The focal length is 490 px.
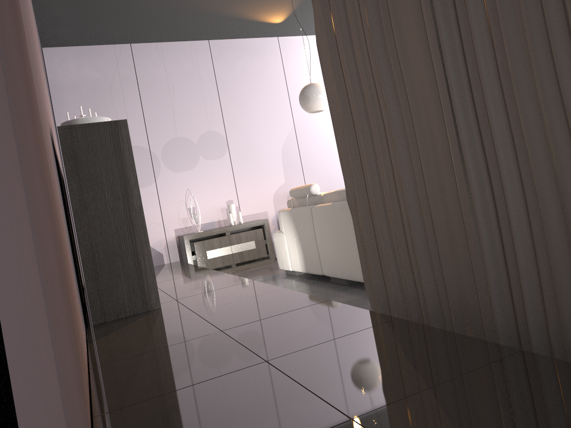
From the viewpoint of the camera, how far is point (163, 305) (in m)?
2.84

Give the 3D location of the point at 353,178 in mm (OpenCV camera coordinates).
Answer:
(287, -49, 2091)

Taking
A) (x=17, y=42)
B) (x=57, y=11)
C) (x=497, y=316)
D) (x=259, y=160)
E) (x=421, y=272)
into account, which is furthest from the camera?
(x=259, y=160)

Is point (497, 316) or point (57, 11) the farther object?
point (57, 11)

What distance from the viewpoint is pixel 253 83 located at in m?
6.70

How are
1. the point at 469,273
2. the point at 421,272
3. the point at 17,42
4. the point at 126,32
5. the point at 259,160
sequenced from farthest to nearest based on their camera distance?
the point at 259,160
the point at 126,32
the point at 421,272
the point at 469,273
the point at 17,42

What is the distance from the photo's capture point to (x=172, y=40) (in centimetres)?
628

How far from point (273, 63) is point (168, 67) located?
1.45 metres

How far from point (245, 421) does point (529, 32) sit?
1.16 meters

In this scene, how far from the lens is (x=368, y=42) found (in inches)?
72.6

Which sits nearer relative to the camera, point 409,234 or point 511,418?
point 511,418

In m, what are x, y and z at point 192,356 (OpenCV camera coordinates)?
(-0.32, 0.58, 1.70)

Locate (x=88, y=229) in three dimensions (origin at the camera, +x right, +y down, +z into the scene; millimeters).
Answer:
(-1055, 213, 2644)

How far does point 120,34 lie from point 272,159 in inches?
96.0

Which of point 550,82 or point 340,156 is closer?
point 550,82

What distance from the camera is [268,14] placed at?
6.01 metres

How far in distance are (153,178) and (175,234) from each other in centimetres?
75

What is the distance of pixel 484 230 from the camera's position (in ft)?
4.83

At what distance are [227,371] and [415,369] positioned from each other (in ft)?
1.85

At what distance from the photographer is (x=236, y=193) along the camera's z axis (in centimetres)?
649

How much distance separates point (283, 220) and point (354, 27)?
304 cm

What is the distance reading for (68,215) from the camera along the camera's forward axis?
3513mm

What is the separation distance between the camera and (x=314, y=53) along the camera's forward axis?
23.3 feet
